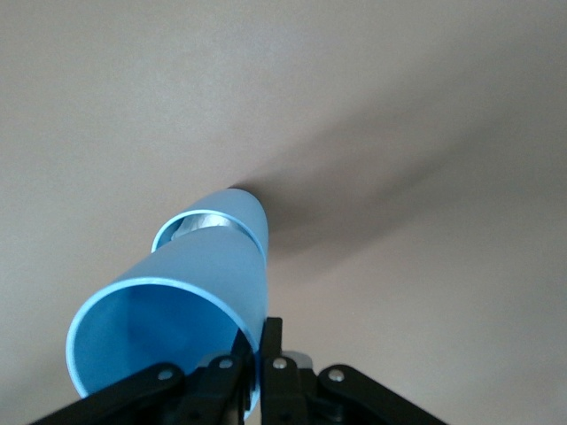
**how far away is the spot at (x=347, y=300) from the camera in this shot**
35.4 cm

**how far away is the spot at (x=251, y=273) from the camera in this shot**
16.3 cm

**how far away is the spot at (x=105, y=368) from the camera in this shot**
14.4 cm

**how far away is the spot at (x=3, y=266) from the camera in this shot**
36.5 cm

**how far away is the spot at (x=44, y=58) from the camera in this shot**
29.8 cm

**how far away is the spot at (x=120, y=283) from the camera in this shot**
12.4 cm

